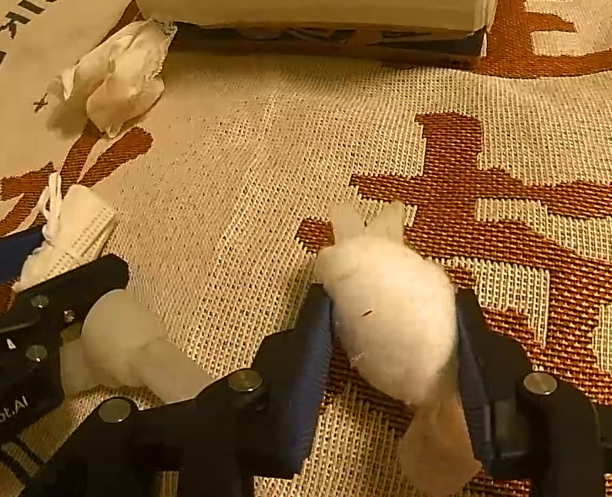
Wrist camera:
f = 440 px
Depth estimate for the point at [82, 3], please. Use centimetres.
35.1
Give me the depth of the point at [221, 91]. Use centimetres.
21.9
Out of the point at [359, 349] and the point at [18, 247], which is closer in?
point at [359, 349]
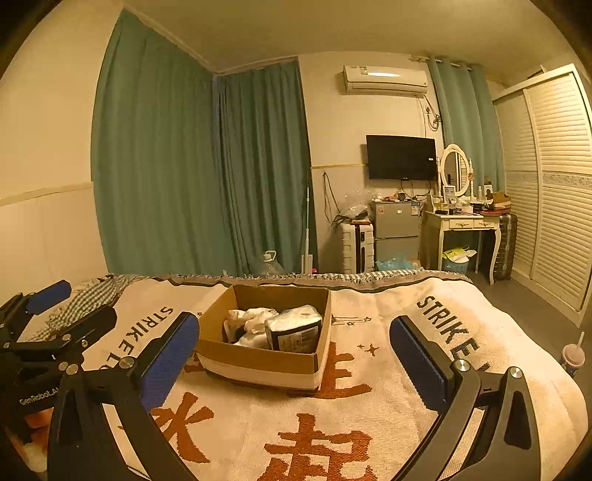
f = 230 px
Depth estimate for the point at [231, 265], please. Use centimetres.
232.3
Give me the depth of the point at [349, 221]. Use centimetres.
187.4
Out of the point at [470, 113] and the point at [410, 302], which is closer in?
point at [410, 302]
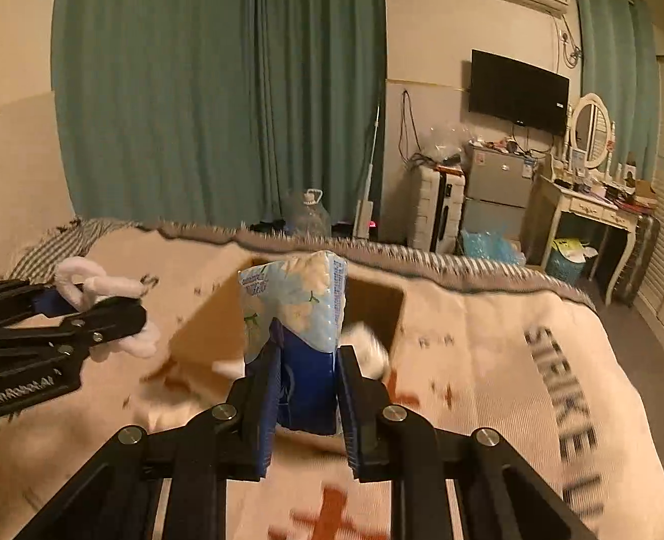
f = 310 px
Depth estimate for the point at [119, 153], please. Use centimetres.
96.3
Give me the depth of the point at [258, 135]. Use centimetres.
204.6
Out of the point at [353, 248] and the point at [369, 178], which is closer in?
point at [353, 248]
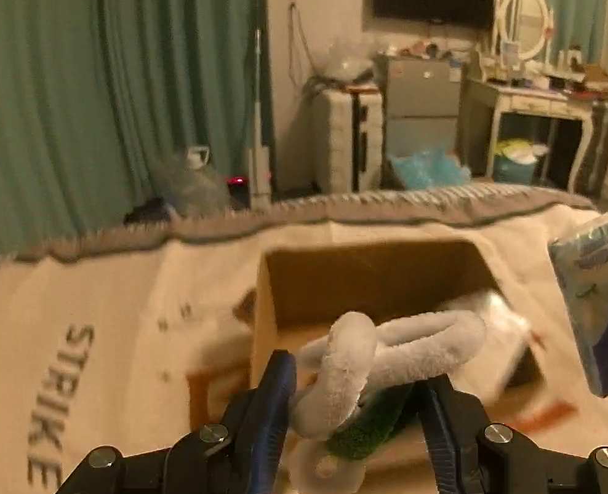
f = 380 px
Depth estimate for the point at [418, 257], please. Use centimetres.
37.0
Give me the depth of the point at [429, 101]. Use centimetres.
167.2
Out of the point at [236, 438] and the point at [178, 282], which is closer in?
point at [236, 438]
